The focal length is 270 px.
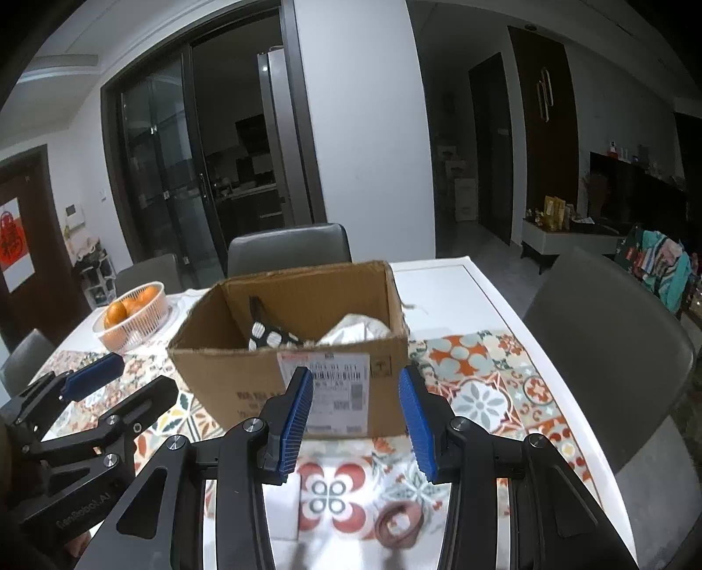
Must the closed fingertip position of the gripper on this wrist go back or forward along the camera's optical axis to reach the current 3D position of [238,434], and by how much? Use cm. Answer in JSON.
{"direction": "back", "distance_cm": 5.9}

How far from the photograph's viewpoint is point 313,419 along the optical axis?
253 mm

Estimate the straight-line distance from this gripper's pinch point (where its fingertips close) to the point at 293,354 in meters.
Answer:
0.087

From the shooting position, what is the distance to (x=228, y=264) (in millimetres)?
722

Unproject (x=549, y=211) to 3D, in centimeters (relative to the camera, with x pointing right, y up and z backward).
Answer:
(161.4, 75.0, -172.1)

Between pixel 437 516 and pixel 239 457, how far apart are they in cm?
22.8

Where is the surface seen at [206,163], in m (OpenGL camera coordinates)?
(-0.915, 0.853, -1.325)

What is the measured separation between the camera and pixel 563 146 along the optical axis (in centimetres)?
157.6

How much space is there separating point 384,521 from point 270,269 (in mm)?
649

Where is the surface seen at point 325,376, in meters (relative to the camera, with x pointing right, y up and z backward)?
(-0.024, -0.061, -0.215)

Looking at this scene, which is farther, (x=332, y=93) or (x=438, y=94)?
(x=438, y=94)

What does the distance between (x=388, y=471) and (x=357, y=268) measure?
0.755ft

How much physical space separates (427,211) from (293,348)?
134.5 centimetres

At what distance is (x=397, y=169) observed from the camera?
4.099 feet

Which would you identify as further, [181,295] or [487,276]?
[487,276]

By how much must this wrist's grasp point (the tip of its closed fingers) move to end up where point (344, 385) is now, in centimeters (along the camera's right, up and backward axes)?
(-1.0, -3.3, -9.1)

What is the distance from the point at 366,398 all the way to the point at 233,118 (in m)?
3.832

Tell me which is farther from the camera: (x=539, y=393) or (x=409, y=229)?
(x=409, y=229)

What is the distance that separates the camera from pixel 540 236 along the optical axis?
1.760 metres

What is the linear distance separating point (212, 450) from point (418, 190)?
143.8 centimetres

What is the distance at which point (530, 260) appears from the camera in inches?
83.64

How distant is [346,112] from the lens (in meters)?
1.095

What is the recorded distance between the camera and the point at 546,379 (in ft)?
0.955

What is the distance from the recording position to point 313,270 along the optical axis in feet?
1.060

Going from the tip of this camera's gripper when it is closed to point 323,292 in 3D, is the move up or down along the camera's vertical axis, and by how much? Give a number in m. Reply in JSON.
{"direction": "up", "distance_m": 0.049}

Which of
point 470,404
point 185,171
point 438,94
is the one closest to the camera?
point 470,404

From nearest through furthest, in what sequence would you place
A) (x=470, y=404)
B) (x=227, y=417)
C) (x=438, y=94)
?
(x=227, y=417) < (x=470, y=404) < (x=438, y=94)
